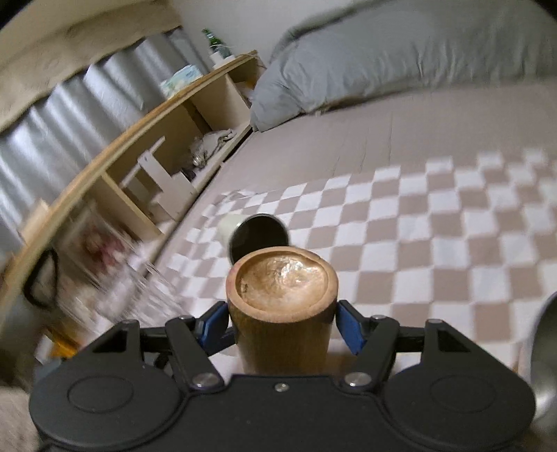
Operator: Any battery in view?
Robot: No.
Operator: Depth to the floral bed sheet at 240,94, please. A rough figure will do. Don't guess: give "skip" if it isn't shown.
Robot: skip
